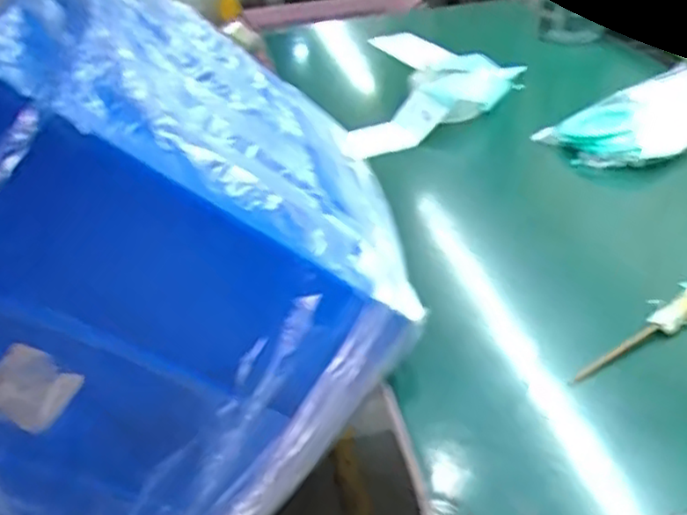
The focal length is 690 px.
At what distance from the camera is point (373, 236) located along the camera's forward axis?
1.997ft

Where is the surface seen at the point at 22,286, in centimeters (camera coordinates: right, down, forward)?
(-21.7, 1.9, 47.0)

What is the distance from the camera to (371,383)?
1.848ft

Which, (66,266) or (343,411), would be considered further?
(343,411)

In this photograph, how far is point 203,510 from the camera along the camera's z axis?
59.9 cm

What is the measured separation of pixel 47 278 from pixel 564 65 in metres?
1.04

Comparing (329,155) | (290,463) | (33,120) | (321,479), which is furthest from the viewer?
(321,479)

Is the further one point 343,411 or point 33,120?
point 343,411

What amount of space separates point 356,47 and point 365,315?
1949mm

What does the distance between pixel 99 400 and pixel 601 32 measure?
1.07 metres

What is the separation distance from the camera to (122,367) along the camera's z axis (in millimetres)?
532

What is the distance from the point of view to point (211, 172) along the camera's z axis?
18.14 inches

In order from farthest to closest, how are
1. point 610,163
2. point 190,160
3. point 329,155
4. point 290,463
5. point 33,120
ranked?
point 610,163
point 329,155
point 290,463
point 190,160
point 33,120

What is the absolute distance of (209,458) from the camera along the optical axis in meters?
0.59

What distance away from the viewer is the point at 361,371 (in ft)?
1.82

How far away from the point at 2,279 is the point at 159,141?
140 millimetres

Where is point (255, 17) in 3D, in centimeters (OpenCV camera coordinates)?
(-27.4, -74.9, 216.3)

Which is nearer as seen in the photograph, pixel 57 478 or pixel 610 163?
pixel 57 478

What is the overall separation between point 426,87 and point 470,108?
0.08 m

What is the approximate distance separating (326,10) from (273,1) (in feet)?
0.58

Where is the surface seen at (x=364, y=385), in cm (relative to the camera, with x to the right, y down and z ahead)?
(1.7, 10.4, 56.3)

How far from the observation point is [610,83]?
1.24m

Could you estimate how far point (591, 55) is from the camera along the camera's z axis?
1236 millimetres
